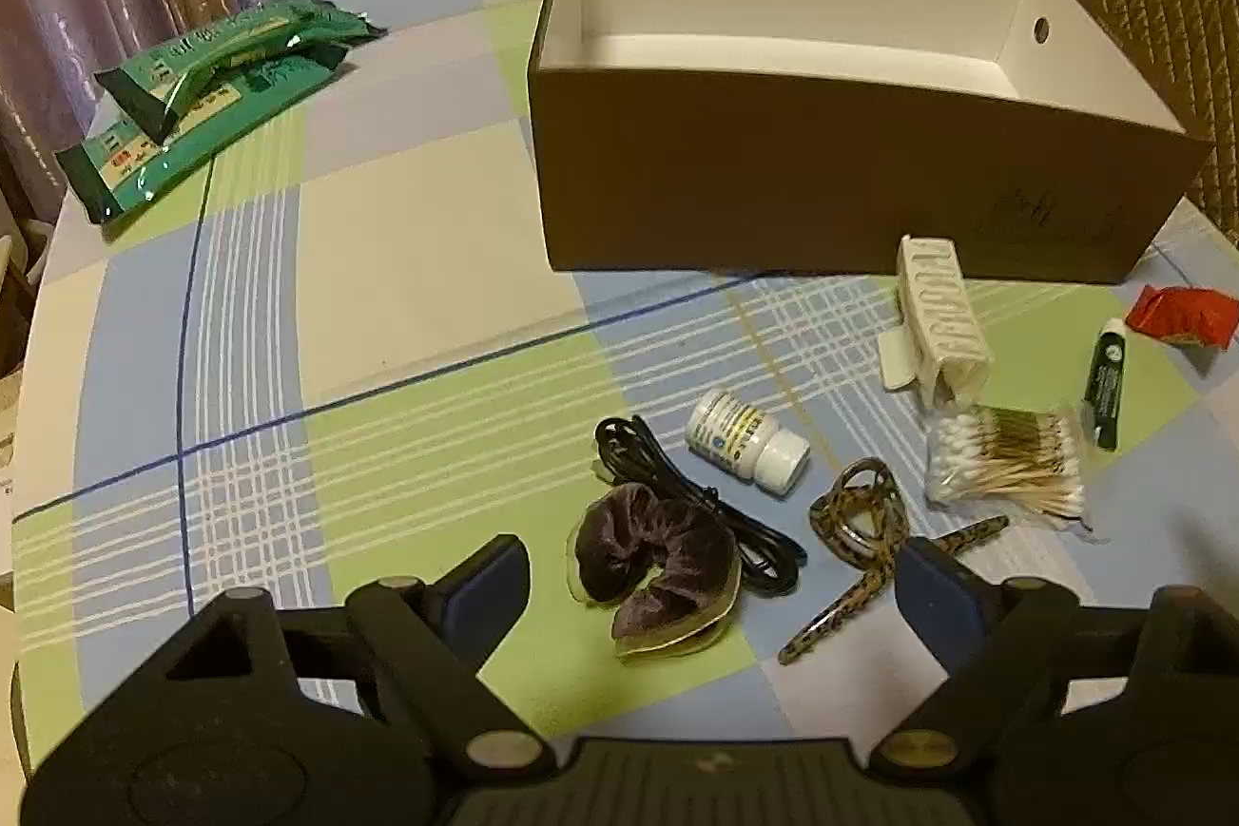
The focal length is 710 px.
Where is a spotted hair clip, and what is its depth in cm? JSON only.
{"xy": [861, 531], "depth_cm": 26.9}
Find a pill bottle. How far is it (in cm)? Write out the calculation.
Pixel: (748, 441)
Endpoints: (692, 411), (801, 474)
Size in pixels = sqrt((801 - 692)**2 + (474 - 411)**2) = 126 px
Physical size ~ 4.9 cm
Distance = focal length * physical size / size in pixels = 710 * 4.9 / 126 = 27.6 cm
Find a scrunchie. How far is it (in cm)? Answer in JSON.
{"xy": [653, 565], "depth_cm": 23.3}
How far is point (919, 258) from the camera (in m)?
0.32
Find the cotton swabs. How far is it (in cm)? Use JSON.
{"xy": [1008, 455], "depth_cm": 27.6}
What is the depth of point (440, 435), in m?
0.29
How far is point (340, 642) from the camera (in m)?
0.08
